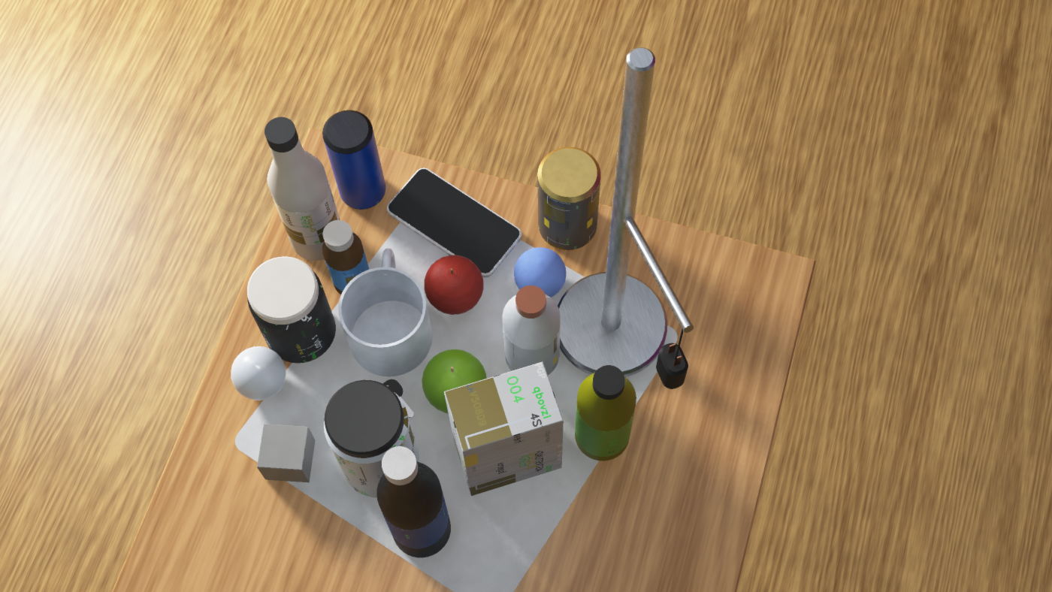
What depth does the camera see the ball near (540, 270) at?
1.43 m.
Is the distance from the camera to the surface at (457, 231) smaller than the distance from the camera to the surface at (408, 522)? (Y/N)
N.
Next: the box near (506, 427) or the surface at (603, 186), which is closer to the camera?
The box near (506, 427).
